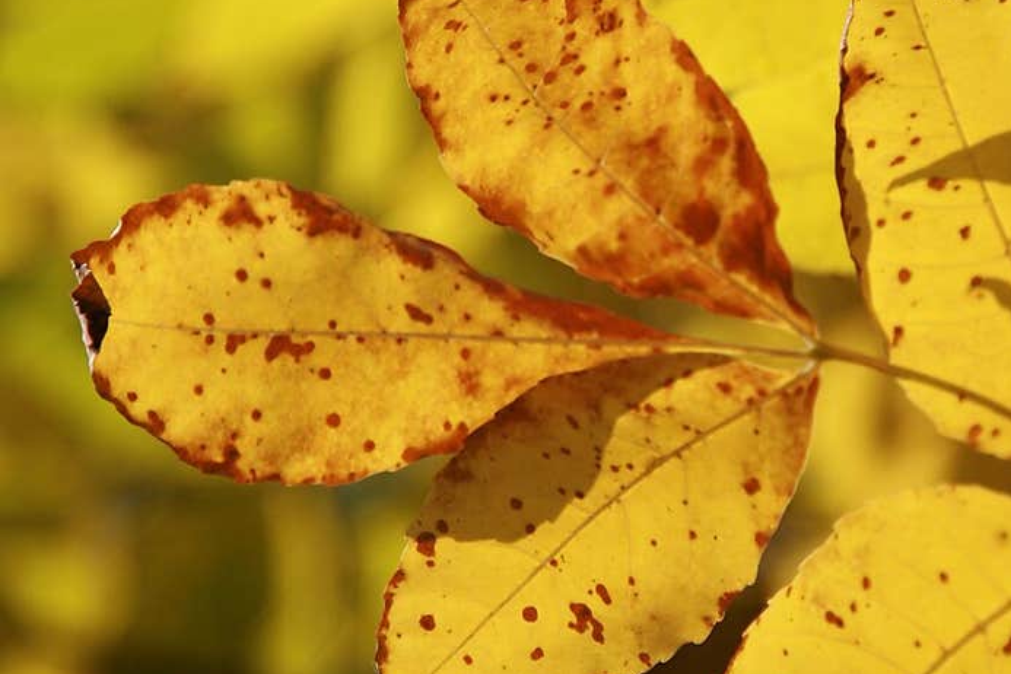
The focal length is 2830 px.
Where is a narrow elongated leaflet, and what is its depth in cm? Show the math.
Location: (311, 333)
Edge pixels: (79, 310), (687, 346)
Apparent size = sqrt((687 - 79)^2 + (346 - 310)^2) = 609 px
Actual size ≈ 7.0 cm
Depth = focal length * actual size / apparent size = 2830 * 7.0 / 609 = 32.5 cm
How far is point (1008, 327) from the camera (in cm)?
34.4
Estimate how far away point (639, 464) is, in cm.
33.5
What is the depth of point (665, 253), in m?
0.340
